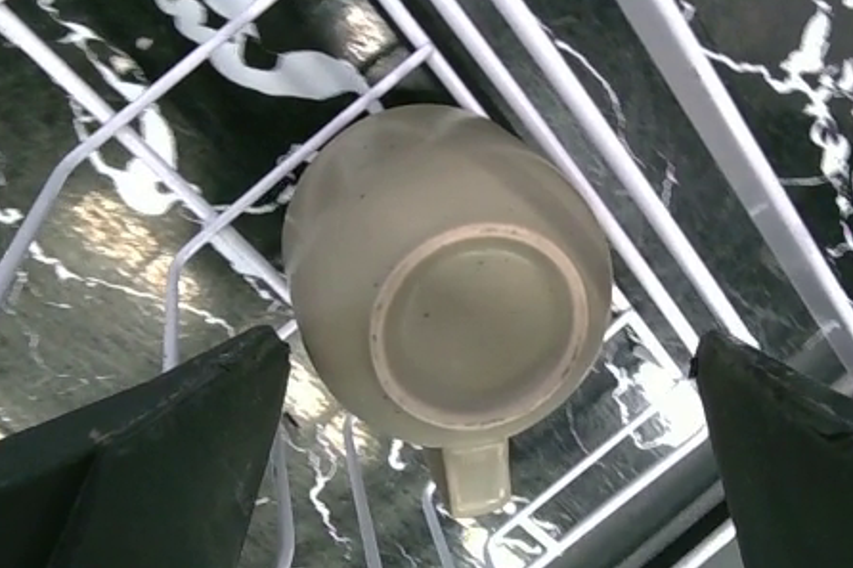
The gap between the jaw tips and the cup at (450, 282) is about 2.8 centimetres.
